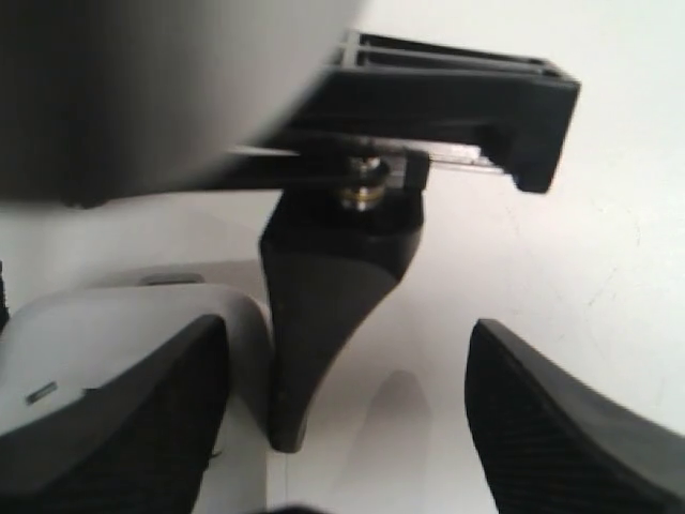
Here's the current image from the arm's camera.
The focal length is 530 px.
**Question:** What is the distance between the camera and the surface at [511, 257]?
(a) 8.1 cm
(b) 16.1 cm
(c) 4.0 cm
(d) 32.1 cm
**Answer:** (b) 16.1 cm

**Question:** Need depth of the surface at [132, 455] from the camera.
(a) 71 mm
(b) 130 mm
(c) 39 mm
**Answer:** (a) 71 mm

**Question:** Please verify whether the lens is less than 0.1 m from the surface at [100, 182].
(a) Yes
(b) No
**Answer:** (a) Yes

